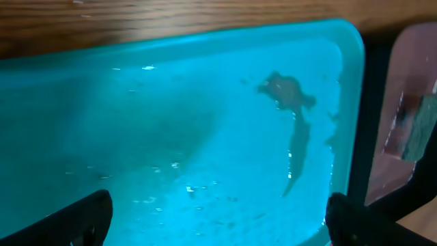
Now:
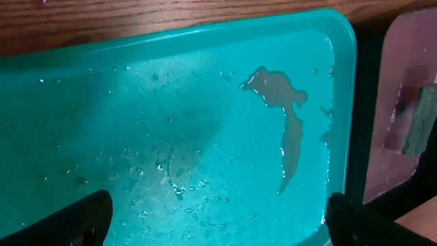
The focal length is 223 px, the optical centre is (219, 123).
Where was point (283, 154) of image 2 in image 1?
[290, 157]
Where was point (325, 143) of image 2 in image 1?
[330, 146]
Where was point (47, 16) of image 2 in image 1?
[79, 17]
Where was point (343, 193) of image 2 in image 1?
[344, 194]
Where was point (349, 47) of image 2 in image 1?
[357, 56]
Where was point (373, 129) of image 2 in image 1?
[377, 135]
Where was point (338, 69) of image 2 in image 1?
[345, 76]
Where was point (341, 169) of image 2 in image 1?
[344, 172]
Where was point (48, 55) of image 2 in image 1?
[79, 54]
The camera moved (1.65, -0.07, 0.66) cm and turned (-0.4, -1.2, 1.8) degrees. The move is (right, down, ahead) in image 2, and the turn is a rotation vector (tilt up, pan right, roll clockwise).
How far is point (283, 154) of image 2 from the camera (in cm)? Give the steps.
Same point in image 1: (290, 157)
Lens distortion: small
Without the rotation = (290, 157) rotated by (0.4, 1.2, -1.8) degrees = (296, 153)
Parallax in x = 296 - 283 = 13 px
Pixels from centre = 296 - 219 = 77 px
Depth = (focal length · move right - pixels from centre · move ahead) / parallax = (223 · 1.65 - 77 · 0.66) / 13 = (367.95 - 50.82) / 13 = 317.13 / 13 = 24.4 cm
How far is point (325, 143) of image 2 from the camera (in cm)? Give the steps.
Same point in image 1: (330, 146)
Lens distortion: small
Without the rotation = (330, 146) rotated by (0.4, 1.2, -1.8) degrees = (336, 141)
Parallax in x = 336 - 325 = 11 px
Pixels from centre = 336 - 219 = 117 px
Depth = (focal length · move right - pixels from centre · move ahead) / parallax = (223 · 1.65 - 117 · 0.66) / 11 = (367.95 - 77.22) / 11 = 290.73 / 11 = 26.4 cm
